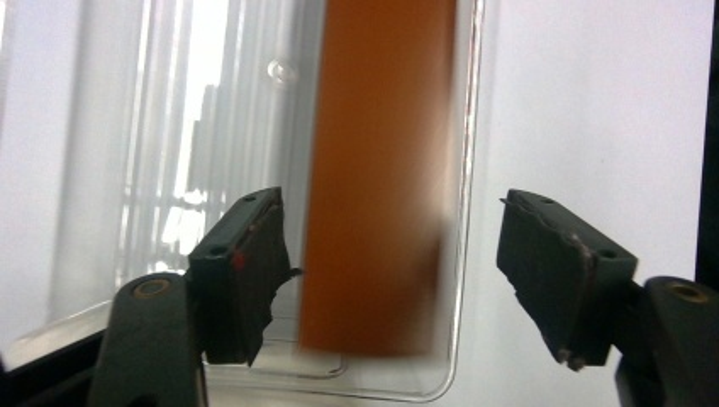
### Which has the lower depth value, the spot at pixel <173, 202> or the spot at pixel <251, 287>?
The spot at pixel <251, 287>.

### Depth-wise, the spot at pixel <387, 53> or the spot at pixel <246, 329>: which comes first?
The spot at pixel <246, 329>.

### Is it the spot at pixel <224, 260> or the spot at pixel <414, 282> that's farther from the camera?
The spot at pixel <414, 282>.

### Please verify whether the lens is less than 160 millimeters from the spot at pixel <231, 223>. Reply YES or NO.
YES.

